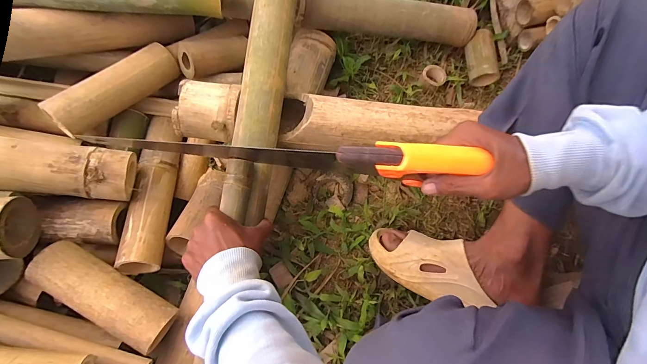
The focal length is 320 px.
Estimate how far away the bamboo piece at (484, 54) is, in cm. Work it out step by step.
Edge pixels: (477, 30), (485, 85)
Real span ≈ 11.5 cm
Span in the image = √((485 - 477)² + (85 - 30)²) = 56 px
Distance from the camera = focal length × real span / span in the image = 320 × 11.5 / 56 = 65.7 cm
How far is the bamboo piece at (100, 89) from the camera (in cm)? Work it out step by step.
Edge pixels: (53, 121), (174, 58)
Real span ≈ 22.3 cm
Span in the image = √((174 - 53)² + (121 - 58)²) = 136 px
Distance from the camera = focal length × real span / span in the image = 320 × 22.3 / 136 = 52.5 cm
